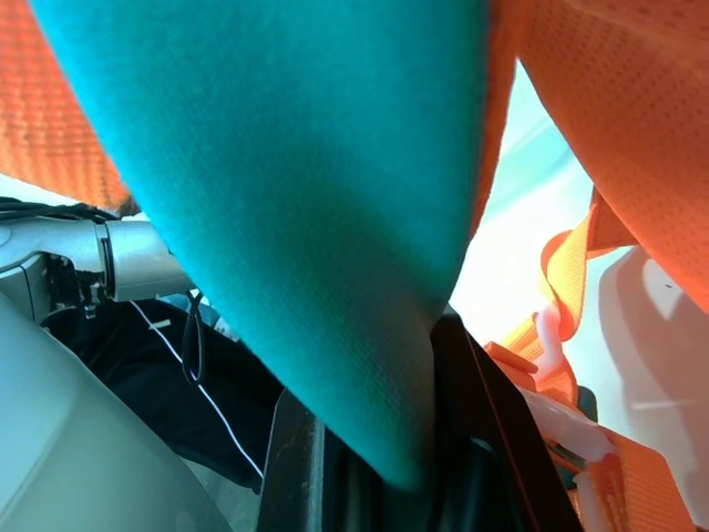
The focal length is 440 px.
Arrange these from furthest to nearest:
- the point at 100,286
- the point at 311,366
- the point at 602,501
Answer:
1. the point at 100,286
2. the point at 602,501
3. the point at 311,366

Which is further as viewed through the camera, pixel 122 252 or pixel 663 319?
pixel 122 252

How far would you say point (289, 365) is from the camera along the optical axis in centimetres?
5.5

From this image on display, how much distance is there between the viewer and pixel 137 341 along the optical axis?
2.681 feet

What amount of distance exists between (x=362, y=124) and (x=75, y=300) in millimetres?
322

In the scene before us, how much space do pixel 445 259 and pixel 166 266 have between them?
31.5 centimetres

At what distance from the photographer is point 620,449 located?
113 mm

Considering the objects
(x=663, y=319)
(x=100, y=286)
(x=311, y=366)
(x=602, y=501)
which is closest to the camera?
(x=311, y=366)

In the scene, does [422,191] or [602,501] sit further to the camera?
[602,501]

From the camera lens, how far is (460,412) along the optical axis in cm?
6.1

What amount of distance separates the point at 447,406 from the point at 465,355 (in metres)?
0.011

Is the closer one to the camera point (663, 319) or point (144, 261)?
point (663, 319)

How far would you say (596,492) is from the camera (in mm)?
111

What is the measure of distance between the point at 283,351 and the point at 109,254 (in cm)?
30.2

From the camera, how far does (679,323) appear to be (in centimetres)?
20.6

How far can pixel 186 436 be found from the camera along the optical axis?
813mm

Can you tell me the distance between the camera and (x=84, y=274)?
30.0cm

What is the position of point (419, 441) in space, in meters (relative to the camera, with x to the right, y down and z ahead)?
(0.010, 0.024, 0.061)

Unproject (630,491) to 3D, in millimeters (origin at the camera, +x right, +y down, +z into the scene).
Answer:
(70, 56, 108)

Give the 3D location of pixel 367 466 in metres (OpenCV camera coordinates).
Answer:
(0.003, 0.027, 0.059)

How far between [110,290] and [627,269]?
0.334 m

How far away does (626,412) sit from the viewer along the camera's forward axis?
0.690 ft
